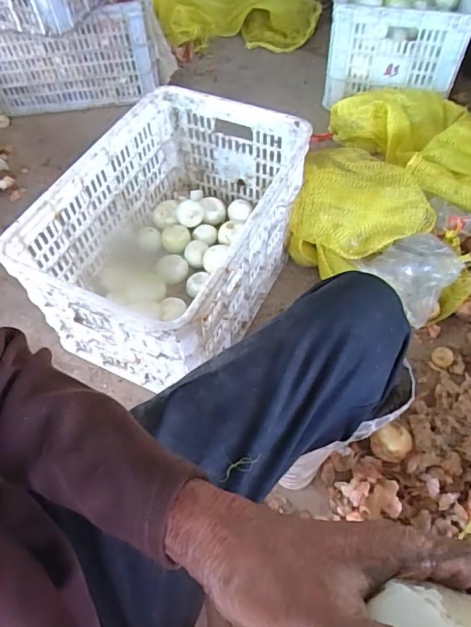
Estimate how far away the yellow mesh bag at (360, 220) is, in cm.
95.4
